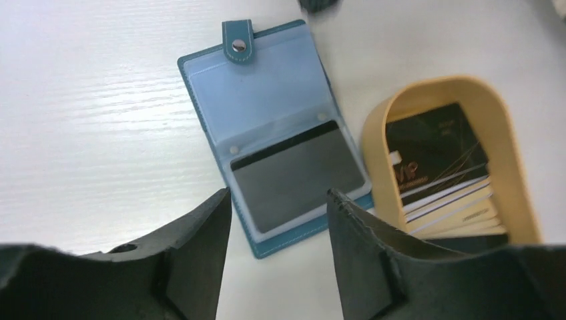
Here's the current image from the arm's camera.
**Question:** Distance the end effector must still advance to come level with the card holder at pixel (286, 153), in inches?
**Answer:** Approximately 2.1 inches

